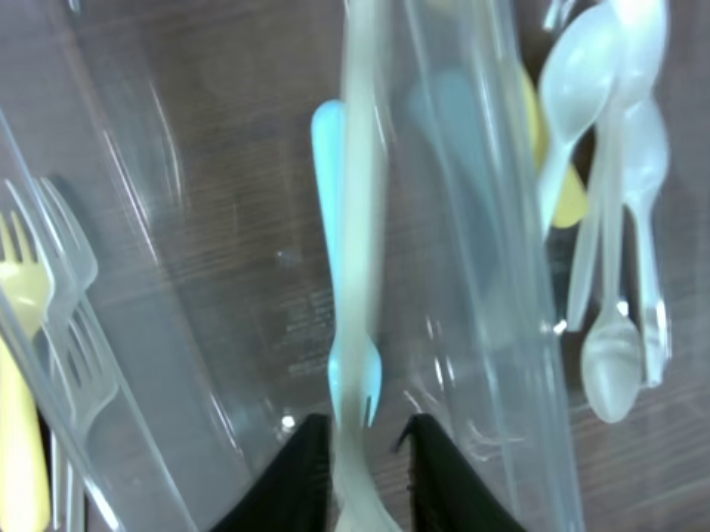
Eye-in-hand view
Taking image rows numbered from the top, is the row of the yellow fork seen at x=21, y=272 minus the row of the blue fork seen at x=330, y=113 negative or positive? positive
Reading the photo as a north-up map, which of the blue fork seen at x=330, y=113 or the yellow fork seen at x=21, y=272 would you reach first when walking in from its southern edge? the yellow fork
After rotating the photo 90 degrees counterclockwise, is the blue fork seen at x=330, y=113 higher or lower than the yellow fork seen at x=21, y=272? higher
